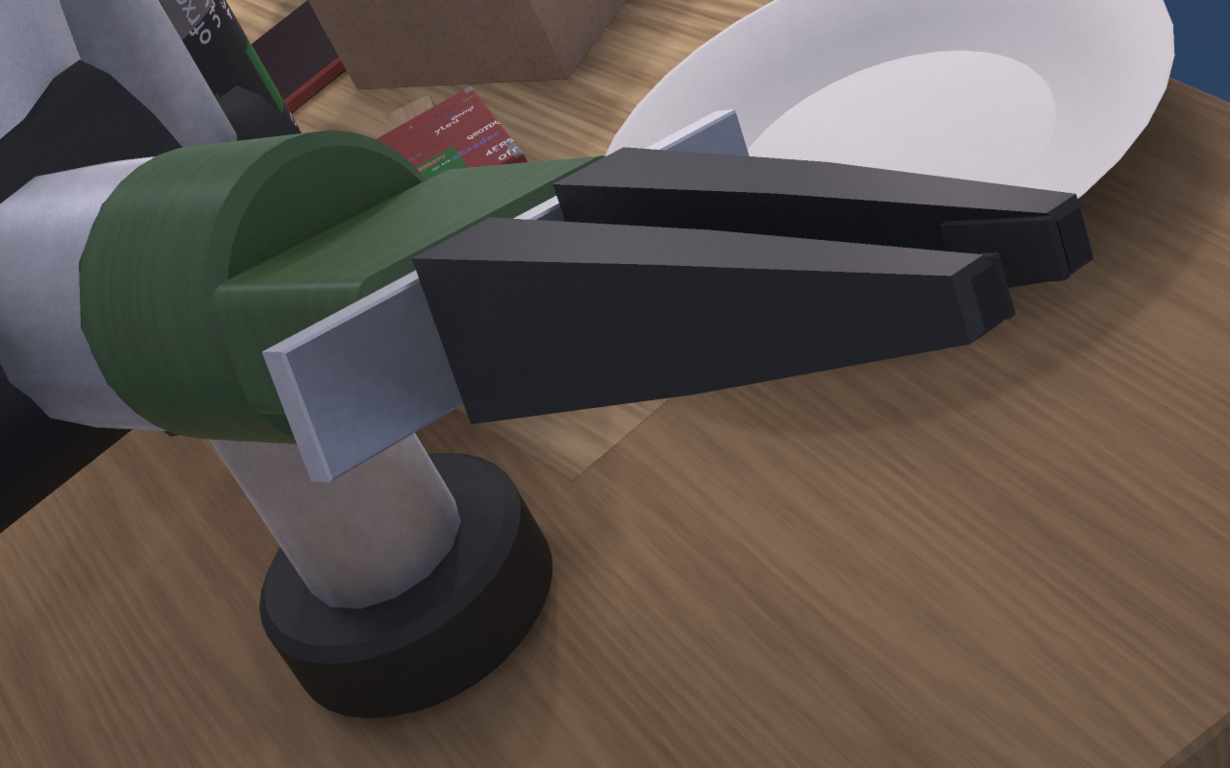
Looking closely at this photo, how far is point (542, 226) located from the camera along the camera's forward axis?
0.367 meters

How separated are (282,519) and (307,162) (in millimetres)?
327

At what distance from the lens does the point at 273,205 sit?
41.9 centimetres

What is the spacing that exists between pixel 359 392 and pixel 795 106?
1.971 ft

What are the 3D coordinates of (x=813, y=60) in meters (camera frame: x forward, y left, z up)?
(0.952, -0.081, 0.133)

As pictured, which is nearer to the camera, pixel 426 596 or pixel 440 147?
pixel 426 596

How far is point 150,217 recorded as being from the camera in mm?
432

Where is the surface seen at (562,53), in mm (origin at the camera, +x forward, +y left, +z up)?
(1035, 23, 147)

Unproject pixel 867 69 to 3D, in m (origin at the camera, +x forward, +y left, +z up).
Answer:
(0.941, -0.102, 0.127)

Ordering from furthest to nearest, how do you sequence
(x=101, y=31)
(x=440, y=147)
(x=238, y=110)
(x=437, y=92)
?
1. (x=437, y=92)
2. (x=440, y=147)
3. (x=238, y=110)
4. (x=101, y=31)

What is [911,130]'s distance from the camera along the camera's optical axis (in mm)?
895

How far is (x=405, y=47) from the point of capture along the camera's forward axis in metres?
1.073

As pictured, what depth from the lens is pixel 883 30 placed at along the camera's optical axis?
94.8 cm

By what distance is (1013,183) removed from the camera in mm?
844

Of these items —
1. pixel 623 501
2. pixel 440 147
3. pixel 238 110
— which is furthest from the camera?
pixel 440 147

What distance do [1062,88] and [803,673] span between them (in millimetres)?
283

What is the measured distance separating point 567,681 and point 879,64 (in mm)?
321

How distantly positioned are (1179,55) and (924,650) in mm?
1754

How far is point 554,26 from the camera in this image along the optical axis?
1.029 metres

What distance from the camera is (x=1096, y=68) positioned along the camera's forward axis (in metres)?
0.866

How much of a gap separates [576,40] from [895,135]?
20.1 cm

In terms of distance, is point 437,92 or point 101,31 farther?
point 437,92

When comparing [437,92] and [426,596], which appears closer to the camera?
[426,596]
